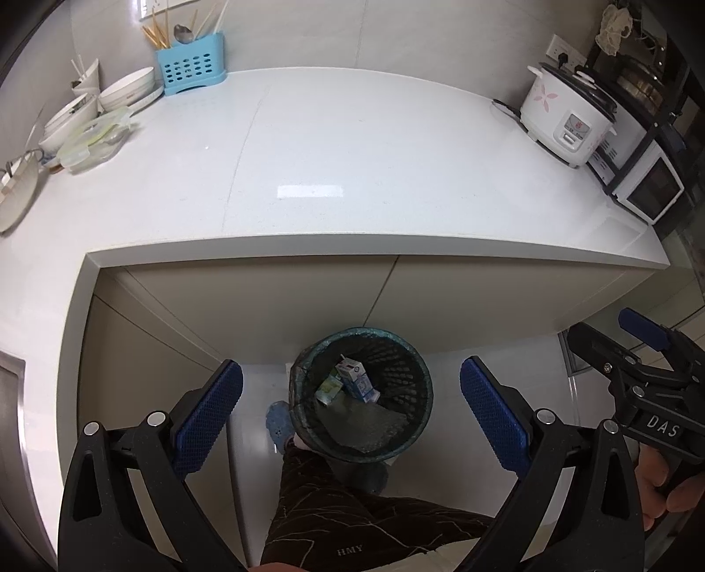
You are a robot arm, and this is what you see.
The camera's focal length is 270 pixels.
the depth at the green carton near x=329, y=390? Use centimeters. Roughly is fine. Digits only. 67
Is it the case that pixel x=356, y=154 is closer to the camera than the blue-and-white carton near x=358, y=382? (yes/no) Yes
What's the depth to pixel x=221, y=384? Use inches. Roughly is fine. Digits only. 3
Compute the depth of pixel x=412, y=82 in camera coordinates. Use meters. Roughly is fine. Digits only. 0.51
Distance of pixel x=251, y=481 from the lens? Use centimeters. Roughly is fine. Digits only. 78
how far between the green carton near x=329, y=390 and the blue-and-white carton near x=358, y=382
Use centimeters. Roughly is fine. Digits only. 9
